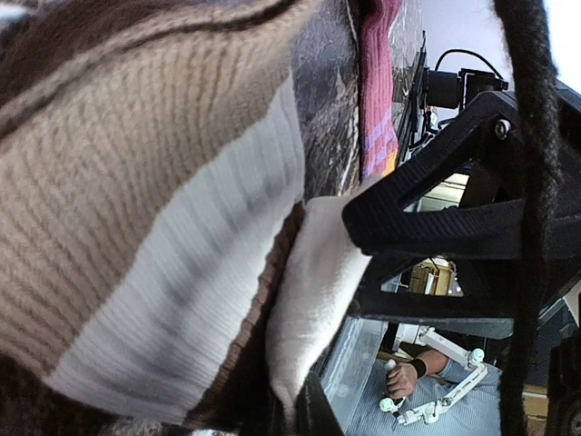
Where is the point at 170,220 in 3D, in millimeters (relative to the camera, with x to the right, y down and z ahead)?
(-23, 0, 61)

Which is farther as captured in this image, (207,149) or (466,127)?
(466,127)

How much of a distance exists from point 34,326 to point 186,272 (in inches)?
1.39

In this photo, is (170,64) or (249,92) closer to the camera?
(170,64)

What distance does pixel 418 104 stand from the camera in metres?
0.40

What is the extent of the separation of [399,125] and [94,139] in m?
0.34

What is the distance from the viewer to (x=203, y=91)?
2.47 inches

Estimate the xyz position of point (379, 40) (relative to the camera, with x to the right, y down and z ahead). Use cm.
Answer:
(6.1, -11.3, 16.9)

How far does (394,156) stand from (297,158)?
0.17 m

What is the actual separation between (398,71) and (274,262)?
10.67 inches

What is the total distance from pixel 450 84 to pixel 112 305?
0.52m

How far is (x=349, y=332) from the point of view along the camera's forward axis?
9.80 inches

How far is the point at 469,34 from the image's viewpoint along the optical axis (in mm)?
507

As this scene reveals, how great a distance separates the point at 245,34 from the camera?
7.0 centimetres

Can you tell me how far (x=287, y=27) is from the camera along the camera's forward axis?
0.09m

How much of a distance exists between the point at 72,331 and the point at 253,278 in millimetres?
54

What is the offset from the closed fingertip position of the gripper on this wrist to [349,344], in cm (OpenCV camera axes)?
(5.8, 6.2, 17.4)

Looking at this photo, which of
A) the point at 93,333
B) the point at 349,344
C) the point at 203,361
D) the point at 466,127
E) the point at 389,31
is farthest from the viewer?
the point at 349,344

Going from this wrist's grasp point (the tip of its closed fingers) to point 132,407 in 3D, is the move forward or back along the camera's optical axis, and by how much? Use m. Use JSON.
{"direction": "back", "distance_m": 0.032}

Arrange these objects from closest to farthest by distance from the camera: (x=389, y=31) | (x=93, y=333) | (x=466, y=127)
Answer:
(x=93, y=333) < (x=466, y=127) < (x=389, y=31)

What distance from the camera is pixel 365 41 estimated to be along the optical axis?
0.15 meters

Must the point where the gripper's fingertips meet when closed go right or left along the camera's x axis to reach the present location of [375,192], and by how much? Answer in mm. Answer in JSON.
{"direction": "right", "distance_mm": 27}

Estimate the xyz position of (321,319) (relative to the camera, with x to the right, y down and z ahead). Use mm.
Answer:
(11, 29, 86)

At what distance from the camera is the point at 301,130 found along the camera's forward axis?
11.0 cm

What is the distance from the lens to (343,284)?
0.290ft

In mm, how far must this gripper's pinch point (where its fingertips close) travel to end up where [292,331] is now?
21
